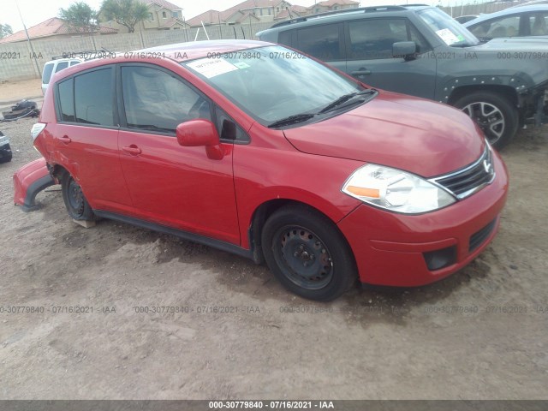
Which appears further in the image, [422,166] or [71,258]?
[71,258]

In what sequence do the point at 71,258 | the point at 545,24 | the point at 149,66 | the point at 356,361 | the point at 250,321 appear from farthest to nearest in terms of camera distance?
the point at 545,24 → the point at 71,258 → the point at 149,66 → the point at 250,321 → the point at 356,361

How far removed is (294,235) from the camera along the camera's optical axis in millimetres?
2873

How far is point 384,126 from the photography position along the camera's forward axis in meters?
2.86

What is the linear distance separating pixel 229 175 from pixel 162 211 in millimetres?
952

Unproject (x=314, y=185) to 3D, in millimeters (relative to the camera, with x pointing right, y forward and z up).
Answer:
(243, 2586, 120)

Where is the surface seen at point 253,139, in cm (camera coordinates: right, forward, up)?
(-14, 288, 44)

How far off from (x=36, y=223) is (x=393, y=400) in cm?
463

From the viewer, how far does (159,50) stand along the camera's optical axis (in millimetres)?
3734

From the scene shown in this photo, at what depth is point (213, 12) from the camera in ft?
217

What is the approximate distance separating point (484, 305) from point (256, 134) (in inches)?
71.9

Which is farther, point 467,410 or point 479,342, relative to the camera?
point 479,342

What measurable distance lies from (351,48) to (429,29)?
1033 millimetres

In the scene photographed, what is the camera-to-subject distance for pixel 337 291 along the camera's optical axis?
2814 mm

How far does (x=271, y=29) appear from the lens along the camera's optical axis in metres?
6.69

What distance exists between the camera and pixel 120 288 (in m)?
3.53

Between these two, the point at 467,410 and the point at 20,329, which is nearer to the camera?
the point at 467,410

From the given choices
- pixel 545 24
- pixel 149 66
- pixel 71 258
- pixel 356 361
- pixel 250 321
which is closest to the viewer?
pixel 356 361

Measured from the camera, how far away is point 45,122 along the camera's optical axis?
15.0 ft

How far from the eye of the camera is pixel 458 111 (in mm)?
3369

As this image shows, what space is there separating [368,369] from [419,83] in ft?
14.0

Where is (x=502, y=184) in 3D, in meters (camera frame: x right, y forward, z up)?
(1.51, 2.85, 0.14)

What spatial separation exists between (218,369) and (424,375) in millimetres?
1146
